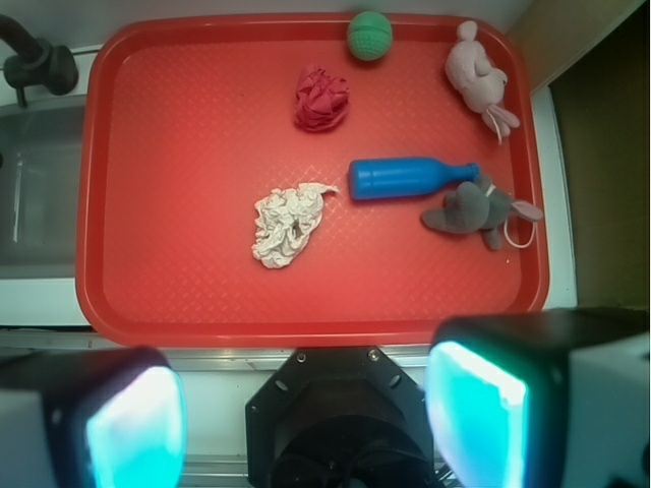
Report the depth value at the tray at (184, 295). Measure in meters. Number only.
0.285
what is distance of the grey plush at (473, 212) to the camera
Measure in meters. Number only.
0.255
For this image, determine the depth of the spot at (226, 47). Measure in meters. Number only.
0.311
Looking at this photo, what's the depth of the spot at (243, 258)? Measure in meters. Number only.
0.290
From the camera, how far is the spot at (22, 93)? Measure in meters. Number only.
0.294
